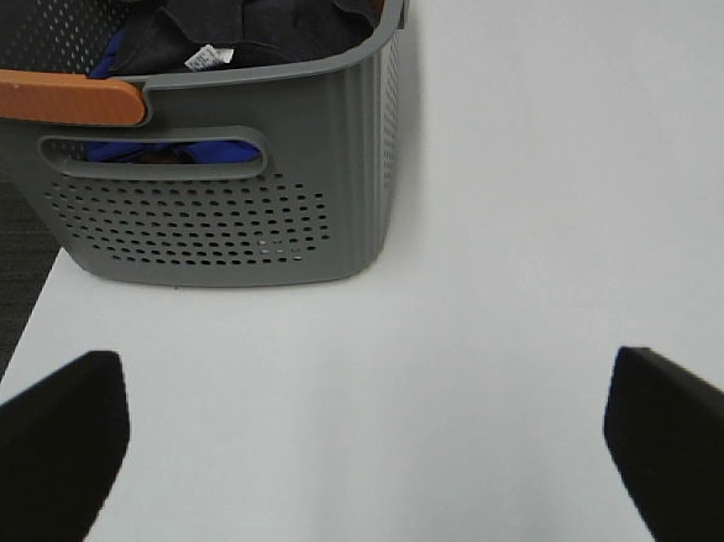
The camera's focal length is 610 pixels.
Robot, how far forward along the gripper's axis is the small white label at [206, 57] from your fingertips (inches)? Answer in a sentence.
The remaining forward travel before the fingers are even with the small white label at [206, 57] is 15.1 in.
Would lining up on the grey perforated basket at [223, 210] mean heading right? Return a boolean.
False
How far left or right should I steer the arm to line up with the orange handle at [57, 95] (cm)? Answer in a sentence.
I need to move sideways to line up with the orange handle at [57, 95], and the move is 14.4 cm left.
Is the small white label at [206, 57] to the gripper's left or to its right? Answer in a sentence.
Compared with the jaws, the small white label at [206, 57] is off to the left.
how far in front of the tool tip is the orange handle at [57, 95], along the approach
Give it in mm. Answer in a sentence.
In the pointing direction, the distance still to close between the jaws and the orange handle at [57, 95] is 196 mm.
